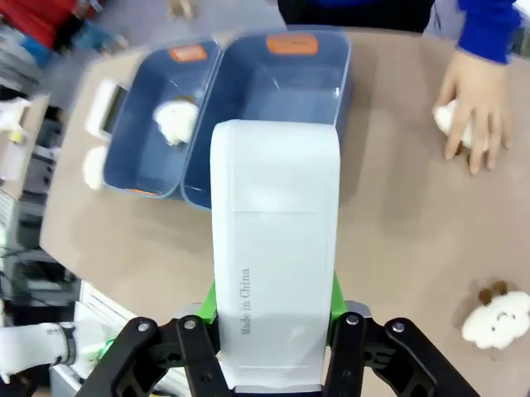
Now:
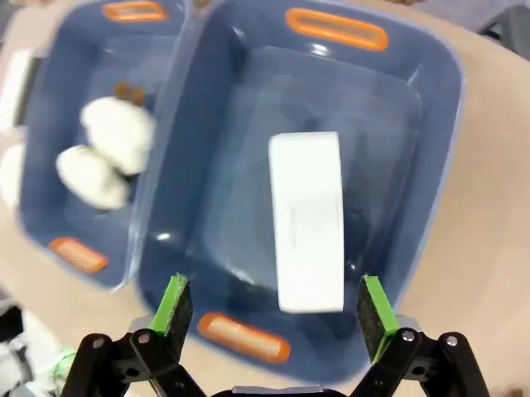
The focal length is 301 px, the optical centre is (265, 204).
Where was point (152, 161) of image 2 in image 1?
[200, 116]
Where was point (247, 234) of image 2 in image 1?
hidden
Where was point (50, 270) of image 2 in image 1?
[115, 233]
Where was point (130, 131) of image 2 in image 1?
[187, 116]
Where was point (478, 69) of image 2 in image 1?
[392, 54]
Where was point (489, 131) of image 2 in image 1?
[404, 87]
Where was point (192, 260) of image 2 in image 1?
hidden
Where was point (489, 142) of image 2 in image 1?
[405, 93]
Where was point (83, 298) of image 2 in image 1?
[139, 247]
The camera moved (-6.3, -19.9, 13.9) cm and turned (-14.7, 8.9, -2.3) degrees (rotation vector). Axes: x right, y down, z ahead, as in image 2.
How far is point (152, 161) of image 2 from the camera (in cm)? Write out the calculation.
Match in image 1: (200, 116)
Lens distortion: too large to triangulate
Depth ≈ 21.3 cm
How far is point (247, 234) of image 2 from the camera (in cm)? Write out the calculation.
Match in image 1: hidden, so can't triangulate
Depth ≈ 29.4 cm
